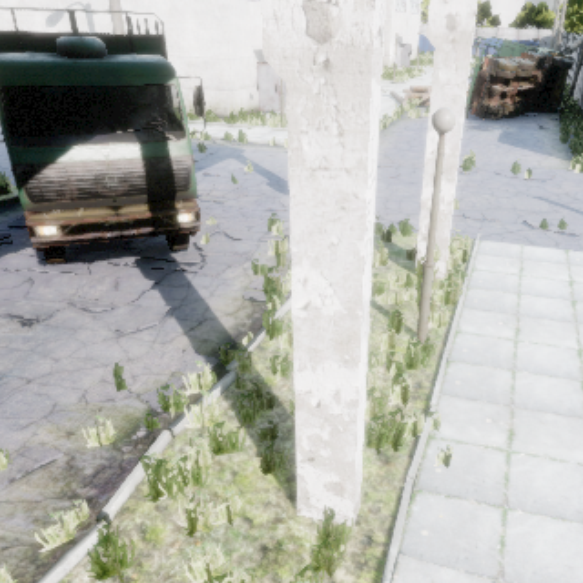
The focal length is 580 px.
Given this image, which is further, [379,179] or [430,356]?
[379,179]

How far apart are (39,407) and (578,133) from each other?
2585 centimetres

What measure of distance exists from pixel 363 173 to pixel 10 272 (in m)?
9.88

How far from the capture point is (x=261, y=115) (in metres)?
29.1

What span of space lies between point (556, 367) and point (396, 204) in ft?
29.3

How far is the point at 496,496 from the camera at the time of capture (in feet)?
19.5

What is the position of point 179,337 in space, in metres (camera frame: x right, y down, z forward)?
(-1.72, 0.80, 9.55)

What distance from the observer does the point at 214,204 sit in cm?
1654

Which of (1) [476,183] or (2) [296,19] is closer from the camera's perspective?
(2) [296,19]

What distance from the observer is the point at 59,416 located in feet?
25.2

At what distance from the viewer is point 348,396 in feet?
16.6

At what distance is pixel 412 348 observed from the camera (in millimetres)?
8833

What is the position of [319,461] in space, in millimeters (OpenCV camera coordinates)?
(293, 1666, 5477)

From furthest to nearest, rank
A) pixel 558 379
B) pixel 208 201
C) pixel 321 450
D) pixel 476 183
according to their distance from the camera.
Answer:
pixel 476 183 → pixel 208 201 → pixel 558 379 → pixel 321 450

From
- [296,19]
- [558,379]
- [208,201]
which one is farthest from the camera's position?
[208,201]

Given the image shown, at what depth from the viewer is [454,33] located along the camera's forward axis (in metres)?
10.1

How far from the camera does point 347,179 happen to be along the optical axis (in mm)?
4348

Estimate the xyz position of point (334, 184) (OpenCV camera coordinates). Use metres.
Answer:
(0.34, -0.75, 4.40)

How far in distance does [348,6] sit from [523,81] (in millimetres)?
33861

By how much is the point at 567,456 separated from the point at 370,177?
14.7 feet

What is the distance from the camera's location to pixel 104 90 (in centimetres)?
1300

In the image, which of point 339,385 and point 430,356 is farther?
point 430,356

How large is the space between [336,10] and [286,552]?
454cm
